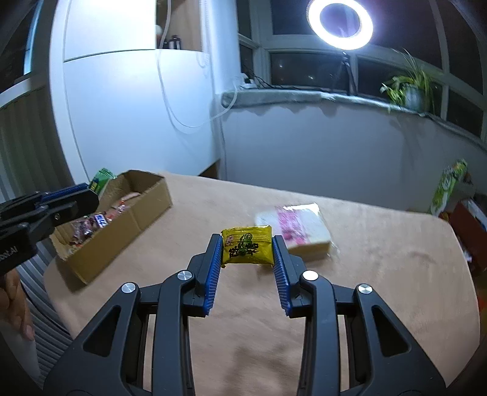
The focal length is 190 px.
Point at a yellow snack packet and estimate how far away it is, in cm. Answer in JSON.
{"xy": [247, 249], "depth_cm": 11.4}
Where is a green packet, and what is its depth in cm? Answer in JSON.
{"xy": [102, 180], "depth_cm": 12.1}
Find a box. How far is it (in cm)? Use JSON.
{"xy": [122, 231], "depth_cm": 26.2}
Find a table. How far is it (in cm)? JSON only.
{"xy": [380, 274], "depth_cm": 19.7}
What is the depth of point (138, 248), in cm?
27.4
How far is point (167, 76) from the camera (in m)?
0.503
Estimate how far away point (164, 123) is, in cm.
55.7
